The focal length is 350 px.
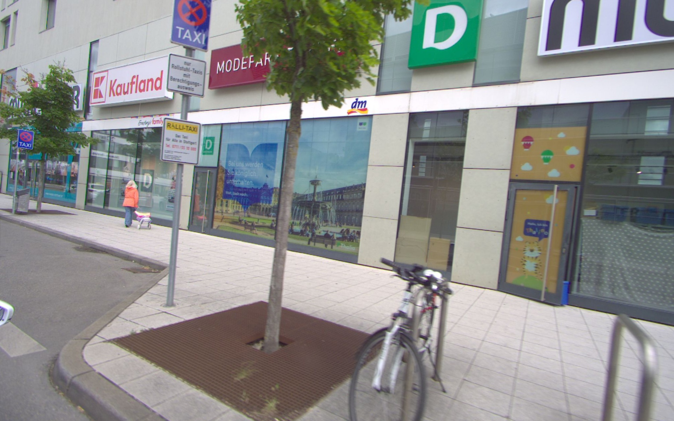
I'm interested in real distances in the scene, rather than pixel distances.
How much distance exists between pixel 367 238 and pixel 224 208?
5447 mm

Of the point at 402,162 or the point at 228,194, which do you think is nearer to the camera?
the point at 402,162

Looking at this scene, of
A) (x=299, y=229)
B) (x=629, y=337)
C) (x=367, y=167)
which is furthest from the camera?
(x=299, y=229)

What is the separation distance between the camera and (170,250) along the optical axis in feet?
28.2

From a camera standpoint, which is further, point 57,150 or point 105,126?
point 105,126

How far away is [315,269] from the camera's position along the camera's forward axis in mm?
7665

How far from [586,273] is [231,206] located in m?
9.61

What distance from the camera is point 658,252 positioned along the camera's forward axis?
625 cm

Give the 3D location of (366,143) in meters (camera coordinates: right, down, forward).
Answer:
(0.70, -1.87, 8.79)

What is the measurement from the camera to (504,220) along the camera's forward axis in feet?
23.1

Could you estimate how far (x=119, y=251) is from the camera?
781 cm

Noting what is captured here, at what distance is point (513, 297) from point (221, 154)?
9.58 metres

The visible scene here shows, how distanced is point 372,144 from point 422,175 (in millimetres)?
2879

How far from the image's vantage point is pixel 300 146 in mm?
3445

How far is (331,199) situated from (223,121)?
510cm

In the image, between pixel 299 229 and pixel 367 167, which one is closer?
pixel 367 167

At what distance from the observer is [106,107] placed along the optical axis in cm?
1566

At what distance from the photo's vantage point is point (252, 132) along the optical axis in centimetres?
1096

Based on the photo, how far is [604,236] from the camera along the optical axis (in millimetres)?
6654

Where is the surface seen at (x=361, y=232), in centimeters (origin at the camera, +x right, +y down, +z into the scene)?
(58, 30, 869)

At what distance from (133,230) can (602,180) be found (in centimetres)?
1358

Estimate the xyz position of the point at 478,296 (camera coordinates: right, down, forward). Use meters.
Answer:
(2.65, 1.38, 6.54)

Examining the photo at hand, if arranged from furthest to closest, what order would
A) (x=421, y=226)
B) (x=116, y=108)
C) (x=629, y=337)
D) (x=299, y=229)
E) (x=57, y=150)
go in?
(x=116, y=108) > (x=57, y=150) > (x=299, y=229) > (x=421, y=226) > (x=629, y=337)
